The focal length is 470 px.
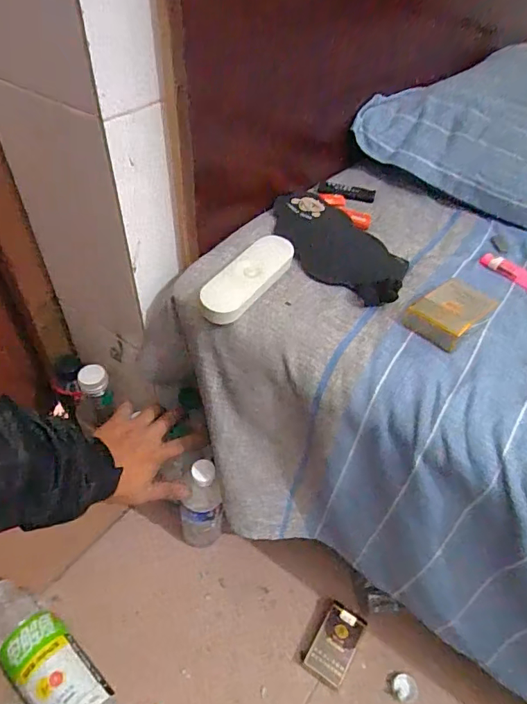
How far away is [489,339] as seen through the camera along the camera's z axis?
1.531 feet

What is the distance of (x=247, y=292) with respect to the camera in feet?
1.565

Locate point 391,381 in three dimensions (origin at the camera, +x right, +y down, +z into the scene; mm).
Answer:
(115, 27, 423)

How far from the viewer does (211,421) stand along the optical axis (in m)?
0.537

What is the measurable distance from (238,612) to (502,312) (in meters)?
0.541

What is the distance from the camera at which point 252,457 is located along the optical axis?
0.547 metres

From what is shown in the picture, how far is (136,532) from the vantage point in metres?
0.745

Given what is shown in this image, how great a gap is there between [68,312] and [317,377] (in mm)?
442

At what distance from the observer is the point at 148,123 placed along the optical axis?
425 mm

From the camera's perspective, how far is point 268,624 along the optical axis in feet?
2.191

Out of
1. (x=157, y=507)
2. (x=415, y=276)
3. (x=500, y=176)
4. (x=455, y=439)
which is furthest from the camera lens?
(x=157, y=507)

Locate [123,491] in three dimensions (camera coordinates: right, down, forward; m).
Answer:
(-0.170, 0.170, 0.572)

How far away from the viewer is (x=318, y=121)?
2.379 feet

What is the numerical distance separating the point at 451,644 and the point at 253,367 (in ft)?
1.371

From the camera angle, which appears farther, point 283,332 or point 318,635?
point 318,635

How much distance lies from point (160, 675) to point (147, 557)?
0.521ft

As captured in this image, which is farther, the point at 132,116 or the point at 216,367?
the point at 216,367

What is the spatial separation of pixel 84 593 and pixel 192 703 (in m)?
0.216

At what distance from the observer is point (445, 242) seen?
0.585 m

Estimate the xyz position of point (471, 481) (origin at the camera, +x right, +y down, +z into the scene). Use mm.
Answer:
(178, 111, 402)

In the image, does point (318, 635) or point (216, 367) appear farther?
point (318, 635)

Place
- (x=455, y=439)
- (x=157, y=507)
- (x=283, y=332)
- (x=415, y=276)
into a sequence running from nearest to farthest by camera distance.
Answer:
(x=455, y=439) < (x=283, y=332) < (x=415, y=276) < (x=157, y=507)

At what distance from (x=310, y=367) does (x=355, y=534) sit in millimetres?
228
